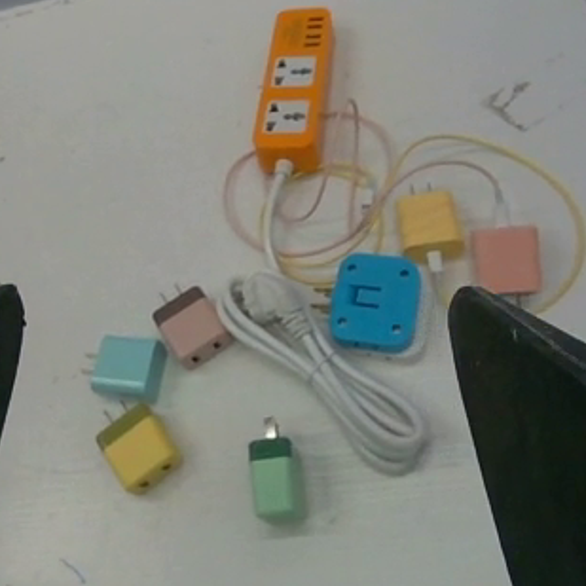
<question>Which side edge of the image is the blue cube socket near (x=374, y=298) not nearer to than the teal plug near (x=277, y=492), left or right?
(1) right
(2) left</question>
<answer>2</answer>
<question>Held up at the same distance, which would hide a larger area of the wall behind it, the teal plug or the orange power strip?
(1) the teal plug
(2) the orange power strip</question>
<answer>2</answer>
<question>If the gripper were directly over the blue cube socket but should be over the teal plug, which way should it shift to correct the error, left or right?
(1) left
(2) right</question>
<answer>1</answer>
<question>If one were laid flat on top of the other, which could completely hide the other from above, the orange power strip or the teal plug?
(1) the orange power strip
(2) the teal plug</question>
<answer>1</answer>
